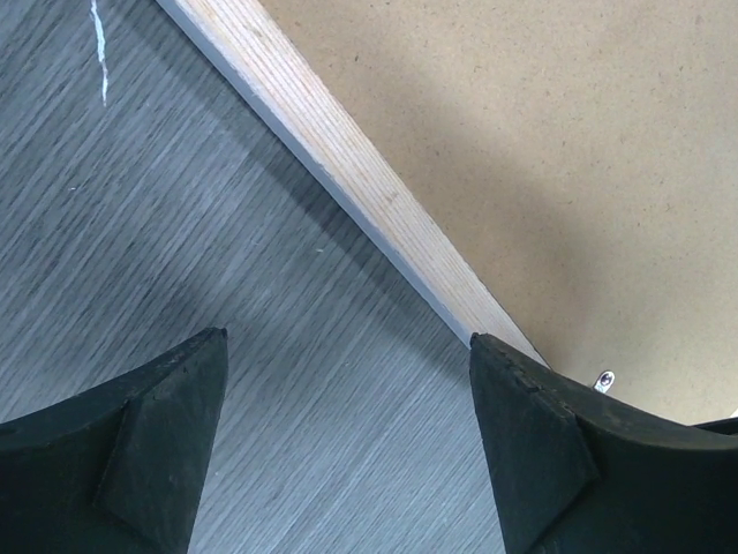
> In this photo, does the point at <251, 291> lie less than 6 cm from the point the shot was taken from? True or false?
False.
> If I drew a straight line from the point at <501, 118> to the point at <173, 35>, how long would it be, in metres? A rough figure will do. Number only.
0.10
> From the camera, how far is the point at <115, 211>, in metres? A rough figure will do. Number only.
0.13
